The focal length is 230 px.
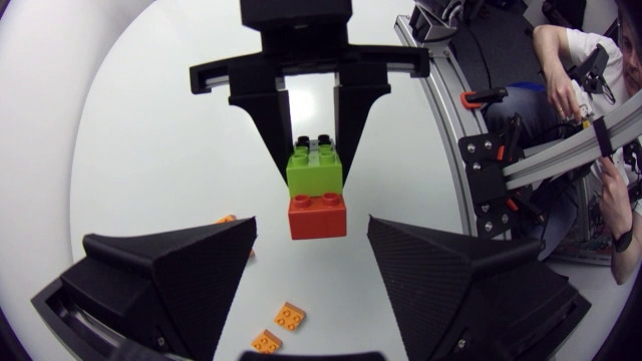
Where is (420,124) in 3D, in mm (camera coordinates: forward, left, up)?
(337, -180, 62)

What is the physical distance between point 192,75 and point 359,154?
254mm

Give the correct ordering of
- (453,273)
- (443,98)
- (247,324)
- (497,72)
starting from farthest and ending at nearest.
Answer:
(497,72)
(443,98)
(247,324)
(453,273)

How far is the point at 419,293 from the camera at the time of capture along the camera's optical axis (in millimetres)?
63

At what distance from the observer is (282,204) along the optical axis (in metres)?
0.32

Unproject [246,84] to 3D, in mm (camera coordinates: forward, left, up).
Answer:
(126, 38, 46)

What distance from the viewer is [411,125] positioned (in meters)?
0.34

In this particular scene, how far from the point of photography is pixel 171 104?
37.8 cm

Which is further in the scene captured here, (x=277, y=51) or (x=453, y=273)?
(x=277, y=51)

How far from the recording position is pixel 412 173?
1.042ft

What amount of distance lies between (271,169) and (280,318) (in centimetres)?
21.4

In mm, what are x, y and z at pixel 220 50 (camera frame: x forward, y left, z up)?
(405, 187, 233)

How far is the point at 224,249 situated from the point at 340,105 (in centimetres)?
9.7

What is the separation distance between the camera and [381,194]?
31.3 cm

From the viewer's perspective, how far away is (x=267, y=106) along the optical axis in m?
0.13

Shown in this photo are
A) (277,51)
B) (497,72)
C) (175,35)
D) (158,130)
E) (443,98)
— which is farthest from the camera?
(497,72)

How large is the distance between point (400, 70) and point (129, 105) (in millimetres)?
545

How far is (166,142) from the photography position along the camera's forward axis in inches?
14.04

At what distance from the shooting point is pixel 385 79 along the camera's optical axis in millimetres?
122

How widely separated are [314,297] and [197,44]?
54.3 cm

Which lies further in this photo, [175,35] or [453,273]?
[175,35]

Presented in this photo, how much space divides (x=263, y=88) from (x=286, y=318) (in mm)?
285

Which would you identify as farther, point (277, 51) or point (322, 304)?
point (322, 304)
